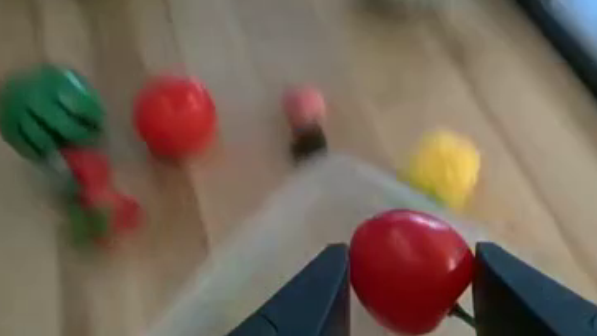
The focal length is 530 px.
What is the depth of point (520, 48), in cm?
47.2
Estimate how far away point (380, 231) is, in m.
0.106
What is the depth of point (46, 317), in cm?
29.9
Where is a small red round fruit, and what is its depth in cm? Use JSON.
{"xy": [408, 270], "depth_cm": 10.0}
